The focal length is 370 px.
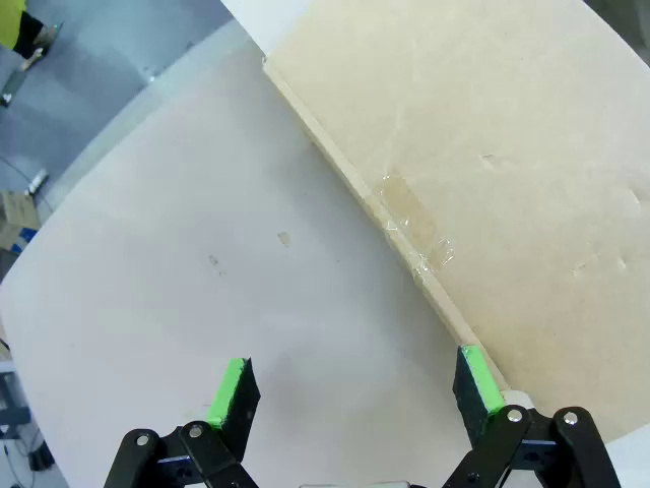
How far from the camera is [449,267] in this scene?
138mm

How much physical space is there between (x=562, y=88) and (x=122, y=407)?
373 mm

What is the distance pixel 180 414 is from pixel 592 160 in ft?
1.02

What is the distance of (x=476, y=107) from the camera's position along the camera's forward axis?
0.12m

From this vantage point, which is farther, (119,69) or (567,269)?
(119,69)

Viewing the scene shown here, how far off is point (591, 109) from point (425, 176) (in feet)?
0.23

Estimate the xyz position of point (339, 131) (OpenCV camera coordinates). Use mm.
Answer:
(3, -58, 154)

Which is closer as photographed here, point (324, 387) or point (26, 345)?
point (324, 387)

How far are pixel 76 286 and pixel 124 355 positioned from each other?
0.09m

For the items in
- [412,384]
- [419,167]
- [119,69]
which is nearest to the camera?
[419,167]

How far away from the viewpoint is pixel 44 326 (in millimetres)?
304

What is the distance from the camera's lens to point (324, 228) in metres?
0.26

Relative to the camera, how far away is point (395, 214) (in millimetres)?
147

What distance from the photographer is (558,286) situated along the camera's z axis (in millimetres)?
116

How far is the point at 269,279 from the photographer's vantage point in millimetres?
265

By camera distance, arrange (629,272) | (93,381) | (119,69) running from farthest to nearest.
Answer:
(119,69) → (93,381) → (629,272)

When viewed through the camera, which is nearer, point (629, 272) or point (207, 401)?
point (629, 272)

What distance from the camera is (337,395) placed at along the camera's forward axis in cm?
24.6

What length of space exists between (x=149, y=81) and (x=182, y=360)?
58.22 inches

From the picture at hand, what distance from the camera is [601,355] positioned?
0.358 ft

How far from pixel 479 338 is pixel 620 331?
57 mm

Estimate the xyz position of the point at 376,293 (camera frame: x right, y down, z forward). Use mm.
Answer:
(30, 21, 251)

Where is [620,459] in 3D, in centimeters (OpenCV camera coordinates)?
(23.1, 15.8, 19.8)
